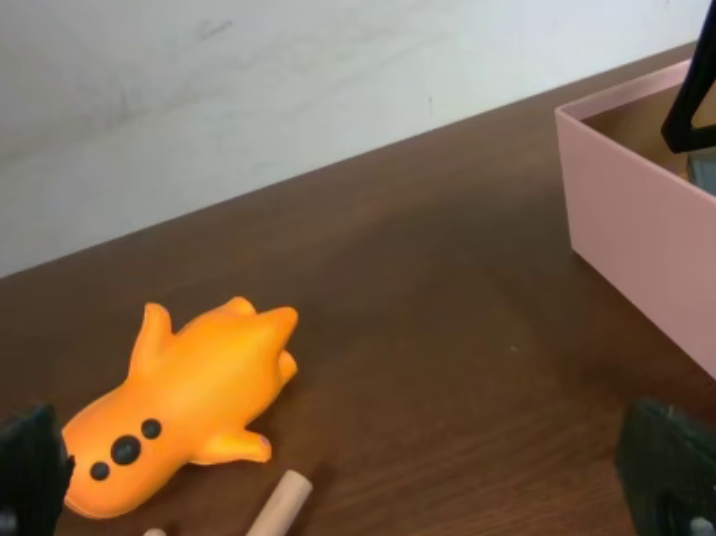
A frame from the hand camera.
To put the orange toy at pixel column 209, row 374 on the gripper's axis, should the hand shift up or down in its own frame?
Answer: down
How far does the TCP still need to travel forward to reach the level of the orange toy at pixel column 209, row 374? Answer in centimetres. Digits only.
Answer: 17.3
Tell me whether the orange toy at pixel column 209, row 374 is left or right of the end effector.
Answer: left
